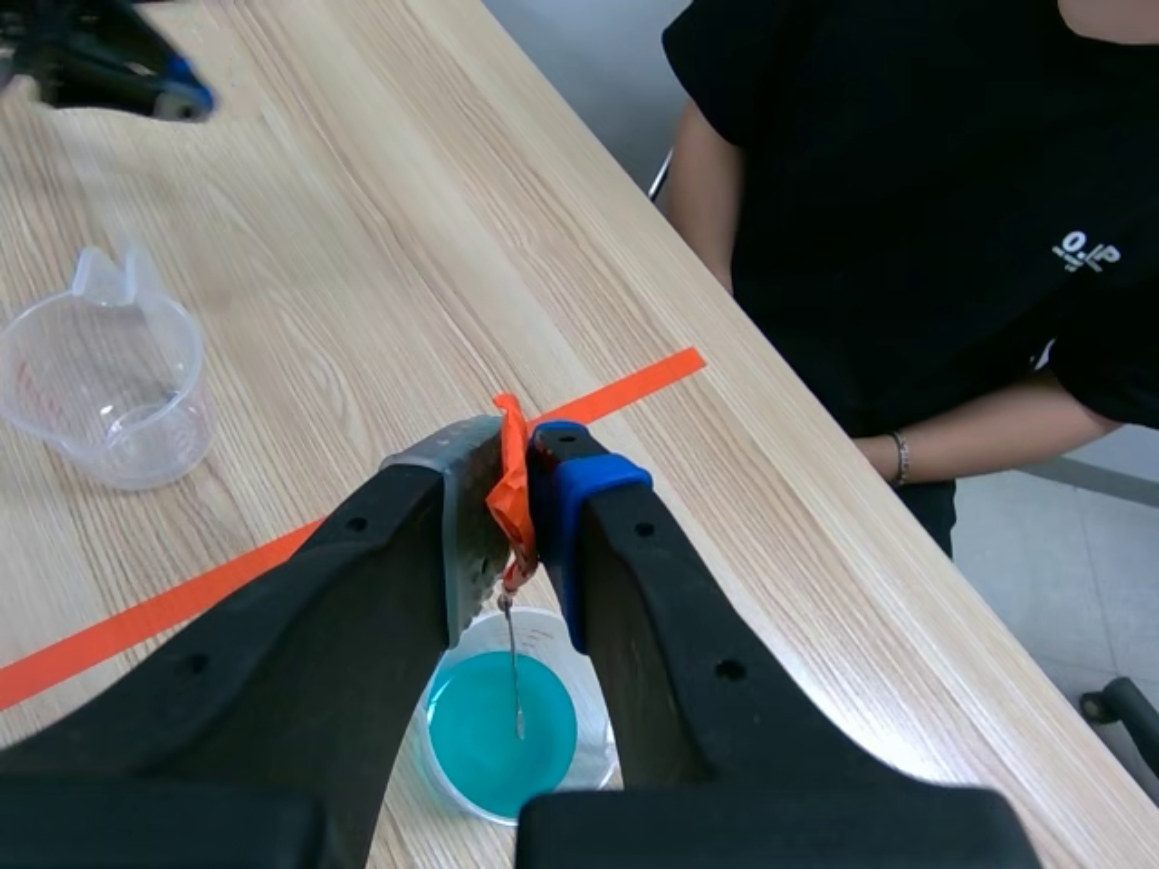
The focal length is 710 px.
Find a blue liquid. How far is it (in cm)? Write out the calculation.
Pixel: (497, 768)
Edges: (444, 770), (562, 683)
Apparent size = √((562 - 444)² + (770 - 683)²) = 147 px
True size ≈ 7.3 cm
Distance = focal length × true size / apparent size = 710 × 7.3 / 147 = 35.3 cm
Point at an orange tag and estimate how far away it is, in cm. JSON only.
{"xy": [509, 502], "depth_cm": 11.2}
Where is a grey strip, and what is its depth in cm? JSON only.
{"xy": [1072, 471], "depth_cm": 147.2}
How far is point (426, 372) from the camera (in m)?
0.490
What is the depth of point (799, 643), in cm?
46.0
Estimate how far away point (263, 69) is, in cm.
58.9
